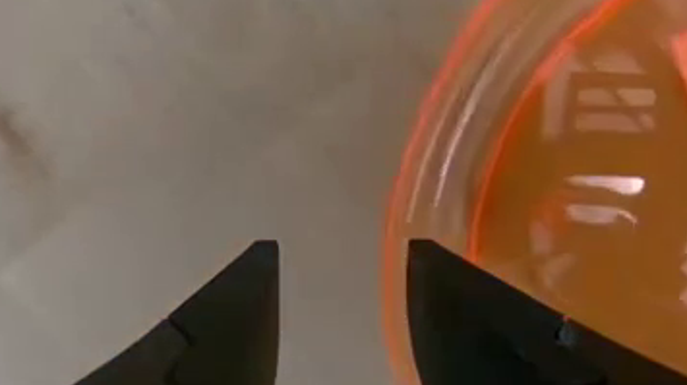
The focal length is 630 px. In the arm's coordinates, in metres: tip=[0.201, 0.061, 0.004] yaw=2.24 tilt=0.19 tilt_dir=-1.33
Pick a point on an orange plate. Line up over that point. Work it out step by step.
Orange plate: pixel (626, 173)
Spot straight below the gripper: (346, 230)
Offset right in the picture ≈ 0.049 m
Offset up in the picture ≈ 0.015 m
Picture right, in the arm's axes = (cos(yaw), sin(yaw)) = (cos(2.24), sin(2.24)) = (-0.620, 0.784)
Picture up, in the arm's axes = (-sin(yaw), cos(yaw)) = (-0.784, -0.620)
Move = offset right · picture right + offset up · picture up = 0.049 · (-0.620, 0.784) + 0.015 · (-0.784, -0.620) = (-0.042, 0.029) m
Goal = tip + move = (0.201, 0.061) + (-0.042, 0.029) = (0.159, 0.090) m
Distance to move = √((-0.042)² + 0.029²) = 0.051 m
Lined up before the move (within 0.02 m)? 0.051 ≥ 0.02, so no
